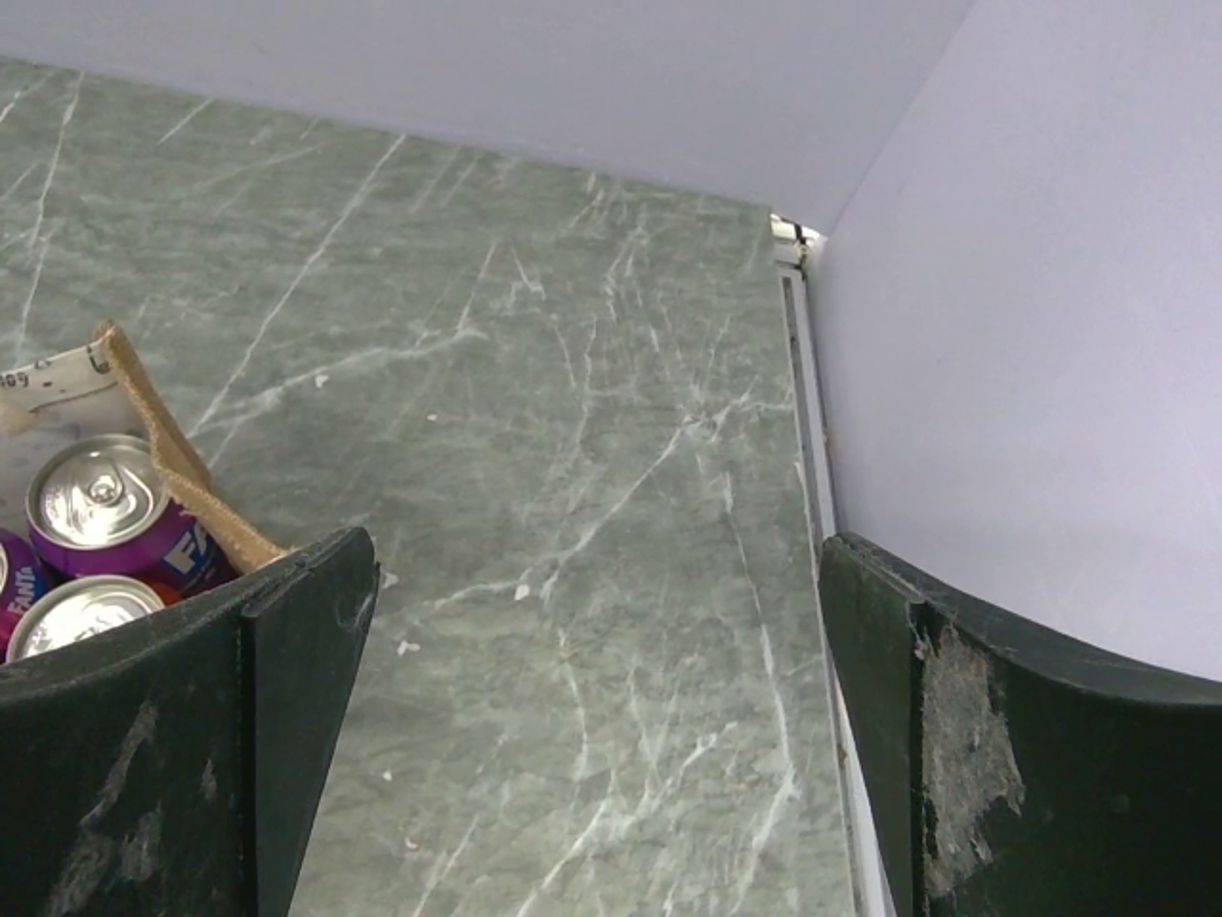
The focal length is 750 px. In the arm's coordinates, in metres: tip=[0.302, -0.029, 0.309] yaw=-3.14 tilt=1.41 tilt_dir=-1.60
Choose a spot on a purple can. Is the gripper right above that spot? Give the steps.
Purple can: at (104, 516)
Going straight down, the gripper lands at: (496, 759)
Gap right in the picture ≈ -0.180 m
Gap up in the picture ≈ 0.071 m
Picture right, in the arm's axes = (cos(yaw), sin(yaw)) = (cos(-3.14), sin(-3.14)) = (-1.000, -0.002)
Picture up, in the arm's axes = (-sin(yaw), cos(yaw)) = (0.002, -1.000)
Move = gap right * picture right + gap up * picture up = -0.180 * (-1.000, -0.002) + 0.071 * (0.002, -1.000) = (0.180, -0.071) m
Target = tip + move = (0.302, -0.029) + (0.180, -0.071) = (0.482, -0.100) m
Length of the move = sqrt(0.180^2 + (-0.071)^2) = 0.193 m
Lined up (within 0.02 m)? 0.193 >= 0.02, so no
